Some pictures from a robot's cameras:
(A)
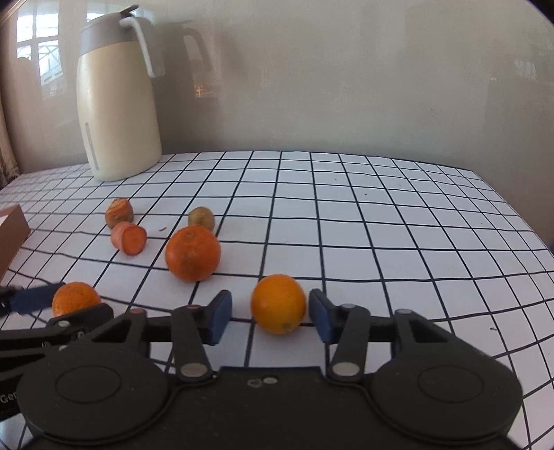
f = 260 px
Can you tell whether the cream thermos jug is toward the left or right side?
left
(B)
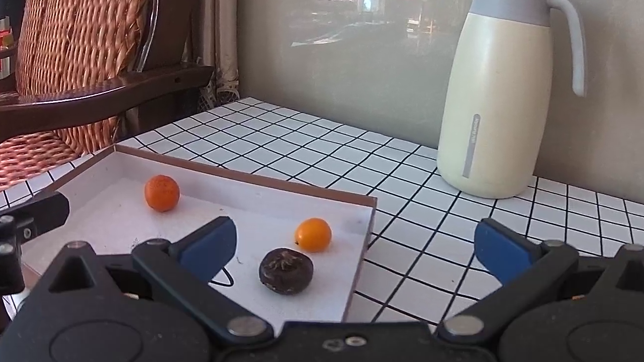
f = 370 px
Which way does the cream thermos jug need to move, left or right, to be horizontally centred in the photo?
left
